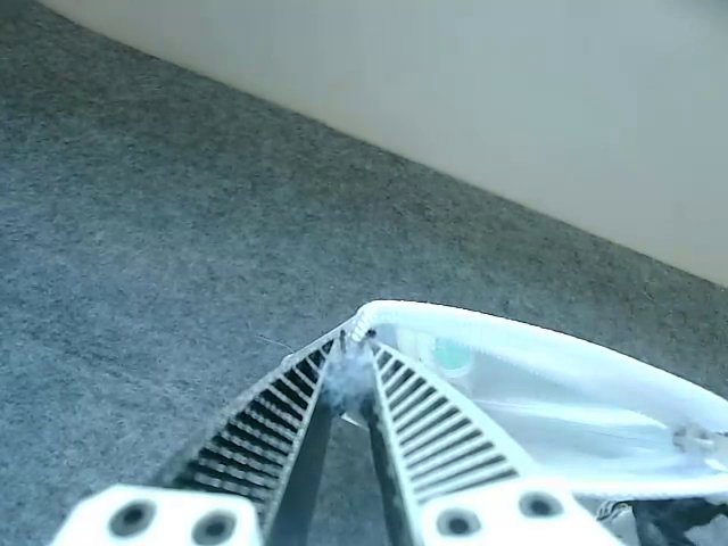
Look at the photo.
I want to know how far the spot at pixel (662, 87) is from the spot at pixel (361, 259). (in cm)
~26.0 cm
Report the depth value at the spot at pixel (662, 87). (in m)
~0.386 m
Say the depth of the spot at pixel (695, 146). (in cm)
~41.1 cm
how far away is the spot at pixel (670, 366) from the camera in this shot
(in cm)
~40.8 cm
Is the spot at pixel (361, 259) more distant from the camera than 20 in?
no
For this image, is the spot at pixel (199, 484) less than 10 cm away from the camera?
yes
